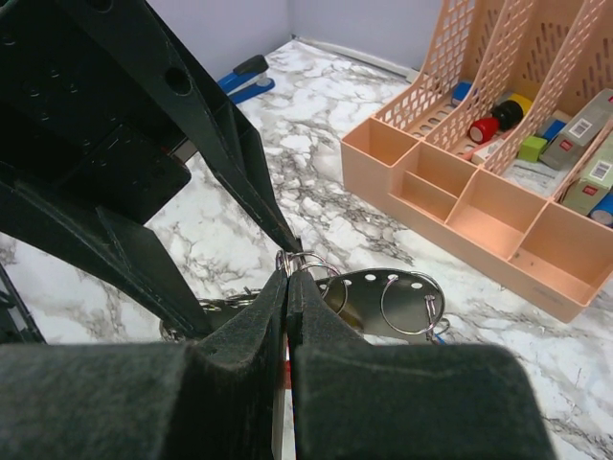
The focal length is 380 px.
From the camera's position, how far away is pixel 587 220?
373mm

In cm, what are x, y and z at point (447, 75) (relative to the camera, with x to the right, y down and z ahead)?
(22.7, -25.5, 60.9)

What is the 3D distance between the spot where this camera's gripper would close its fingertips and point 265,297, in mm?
39

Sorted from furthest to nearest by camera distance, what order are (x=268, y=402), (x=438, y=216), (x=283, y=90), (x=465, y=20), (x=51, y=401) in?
1. (x=283, y=90)
2. (x=465, y=20)
3. (x=438, y=216)
4. (x=268, y=402)
5. (x=51, y=401)

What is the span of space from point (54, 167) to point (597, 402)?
1.541 ft

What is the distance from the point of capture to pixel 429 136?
48.0 cm

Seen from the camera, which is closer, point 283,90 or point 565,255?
point 565,255

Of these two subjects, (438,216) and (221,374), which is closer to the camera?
(221,374)

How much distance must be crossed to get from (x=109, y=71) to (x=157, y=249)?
3.16 inches

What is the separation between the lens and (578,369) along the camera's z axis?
1.225ft

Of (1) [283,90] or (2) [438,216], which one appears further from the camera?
(1) [283,90]

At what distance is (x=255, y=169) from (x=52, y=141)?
0.273 feet

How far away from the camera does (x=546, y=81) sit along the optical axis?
0.44 metres

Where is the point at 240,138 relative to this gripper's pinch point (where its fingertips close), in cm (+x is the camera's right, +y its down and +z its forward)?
(-2.7, -6.5, 3.9)

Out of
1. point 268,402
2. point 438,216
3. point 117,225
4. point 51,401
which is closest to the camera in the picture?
point 51,401

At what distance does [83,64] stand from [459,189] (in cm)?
43.1

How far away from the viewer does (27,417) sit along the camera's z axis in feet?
0.10

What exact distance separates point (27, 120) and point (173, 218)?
1.435ft

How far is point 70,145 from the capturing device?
5.94 inches

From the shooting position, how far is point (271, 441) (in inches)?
2.85

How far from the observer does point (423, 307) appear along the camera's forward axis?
0.473 ft

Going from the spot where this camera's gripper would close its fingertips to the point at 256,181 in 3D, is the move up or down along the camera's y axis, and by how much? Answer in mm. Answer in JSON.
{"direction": "up", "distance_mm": 42}

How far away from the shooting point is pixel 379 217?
0.52 m

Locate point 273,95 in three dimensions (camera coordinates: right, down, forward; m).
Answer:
(-0.067, -0.262, 0.724)

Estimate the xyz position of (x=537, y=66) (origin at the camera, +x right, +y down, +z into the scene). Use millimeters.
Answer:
(345, -248, 559)

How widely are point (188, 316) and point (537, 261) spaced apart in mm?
435

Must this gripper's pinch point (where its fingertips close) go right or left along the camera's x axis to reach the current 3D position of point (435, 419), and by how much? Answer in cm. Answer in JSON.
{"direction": "right", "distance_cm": 1.7}
